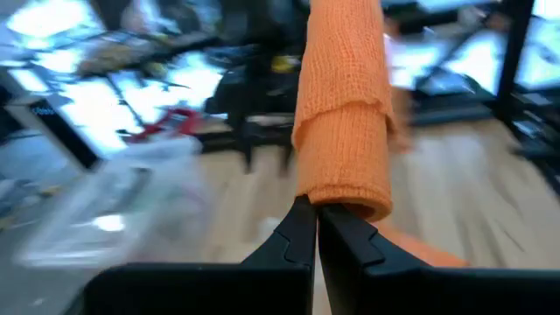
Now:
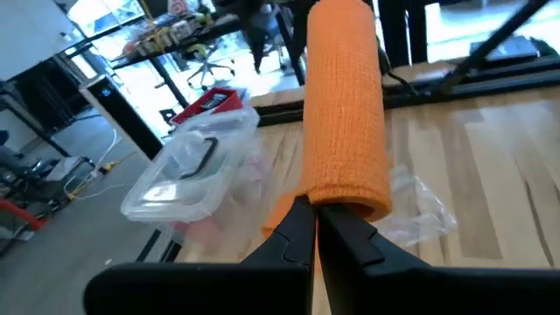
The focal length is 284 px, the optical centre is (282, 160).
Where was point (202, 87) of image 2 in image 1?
[163, 106]
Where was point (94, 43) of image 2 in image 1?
[39, 56]
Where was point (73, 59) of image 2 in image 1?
[13, 72]
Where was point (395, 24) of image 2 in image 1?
hidden
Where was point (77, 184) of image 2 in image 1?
[8, 211]
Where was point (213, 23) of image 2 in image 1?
[172, 43]
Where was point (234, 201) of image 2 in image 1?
[166, 239]
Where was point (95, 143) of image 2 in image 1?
[37, 164]
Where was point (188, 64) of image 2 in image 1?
[147, 82]
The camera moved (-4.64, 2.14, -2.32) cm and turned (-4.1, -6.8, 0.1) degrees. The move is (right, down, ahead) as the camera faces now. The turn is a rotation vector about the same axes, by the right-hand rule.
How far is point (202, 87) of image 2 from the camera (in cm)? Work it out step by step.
Same point in image 1: (163, 106)
Lens distortion: small
Without the rotation = (163, 106) rotated by (4.1, 6.8, -0.1) degrees = (199, 87)
Disparity in x = 199 - 202 = -3 px, too small to triangulate
Estimated depth ≈ 346.9 cm
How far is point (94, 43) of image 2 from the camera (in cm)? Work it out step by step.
Same point in image 1: (39, 56)
Lens distortion: small
Without the rotation = (39, 56) rotated by (4.1, 6.8, -0.1) degrees = (86, 43)
Disparity in x = 86 - 94 = -8 px, too small to triangulate
Estimated depth ≈ 415.5 cm
